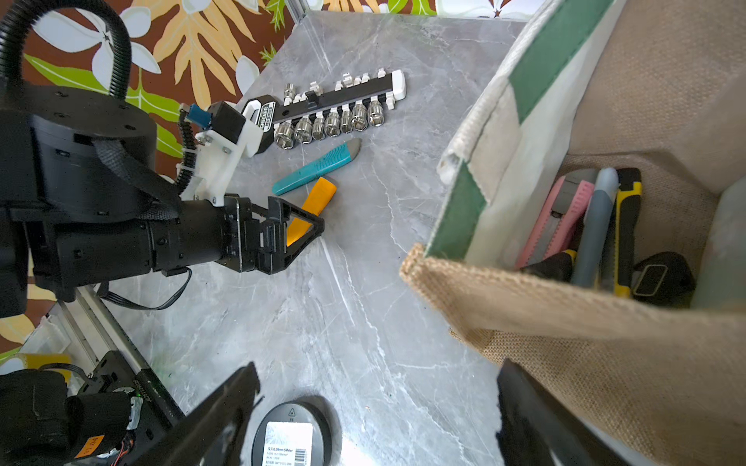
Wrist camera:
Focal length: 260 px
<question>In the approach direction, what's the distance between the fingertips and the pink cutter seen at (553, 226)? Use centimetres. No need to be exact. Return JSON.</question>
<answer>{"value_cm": 18}</answer>
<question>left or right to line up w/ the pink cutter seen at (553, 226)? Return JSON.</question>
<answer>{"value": "right"}</answer>
